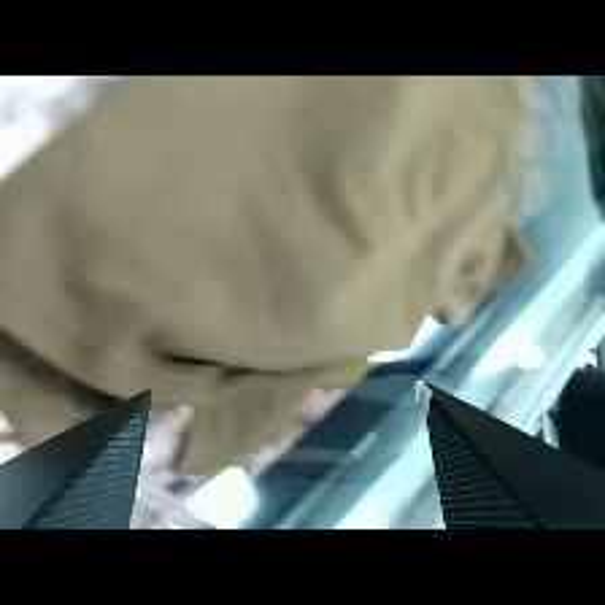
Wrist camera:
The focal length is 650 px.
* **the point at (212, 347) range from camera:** 38.0 cm.
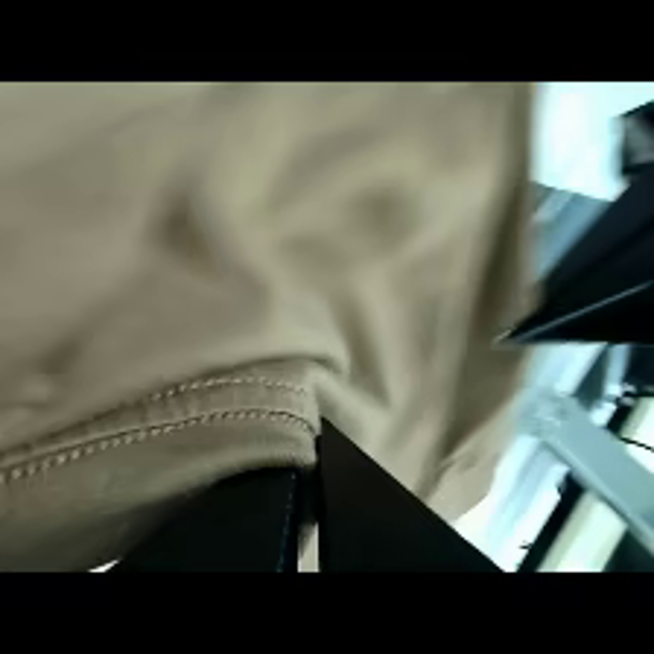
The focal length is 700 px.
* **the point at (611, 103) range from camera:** 42.9 cm.
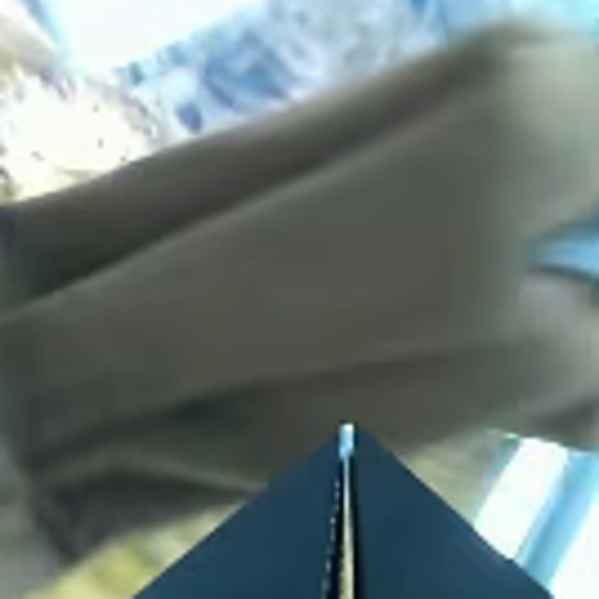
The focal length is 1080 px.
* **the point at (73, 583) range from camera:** 47.8 cm.
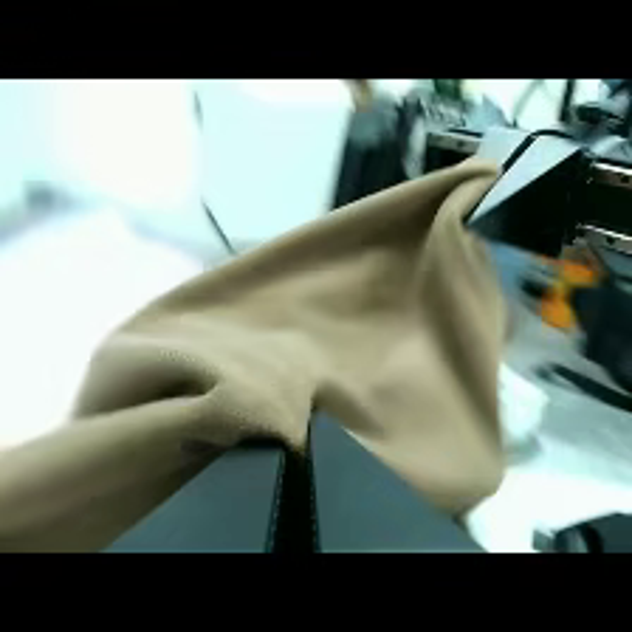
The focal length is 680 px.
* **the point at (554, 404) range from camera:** 117.3 cm.
